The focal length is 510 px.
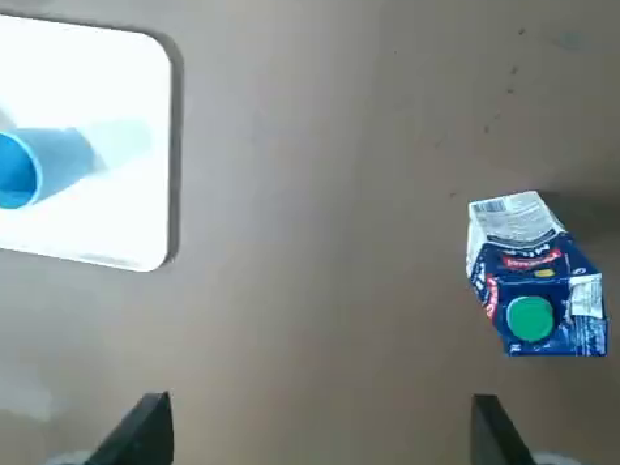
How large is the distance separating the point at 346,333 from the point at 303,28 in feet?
1.127

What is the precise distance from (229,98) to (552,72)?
0.331 metres

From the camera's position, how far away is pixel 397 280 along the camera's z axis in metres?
0.569

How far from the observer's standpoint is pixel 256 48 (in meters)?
0.522

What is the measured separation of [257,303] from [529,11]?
16.87 inches

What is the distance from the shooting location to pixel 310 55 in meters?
0.513

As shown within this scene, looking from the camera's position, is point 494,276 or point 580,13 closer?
point 494,276

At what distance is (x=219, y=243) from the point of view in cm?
59.6

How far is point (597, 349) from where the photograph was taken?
0.347 meters

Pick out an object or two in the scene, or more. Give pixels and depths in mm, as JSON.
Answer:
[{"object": "milk carton", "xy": [535, 278], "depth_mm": 348}, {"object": "narrow blue cup", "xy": [9, 165], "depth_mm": 544}]

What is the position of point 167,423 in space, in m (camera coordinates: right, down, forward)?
(-0.039, 0.053, 0.144)

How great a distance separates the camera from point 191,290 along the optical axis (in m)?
0.622

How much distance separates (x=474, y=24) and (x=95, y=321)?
56.4 centimetres

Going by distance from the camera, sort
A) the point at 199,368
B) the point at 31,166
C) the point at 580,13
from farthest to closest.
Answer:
1. the point at 199,368
2. the point at 31,166
3. the point at 580,13

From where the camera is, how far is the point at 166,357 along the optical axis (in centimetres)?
65.9

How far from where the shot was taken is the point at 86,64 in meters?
0.552

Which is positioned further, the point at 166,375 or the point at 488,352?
the point at 166,375

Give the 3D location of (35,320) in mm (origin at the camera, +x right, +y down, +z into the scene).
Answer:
(-350, 113, 677)
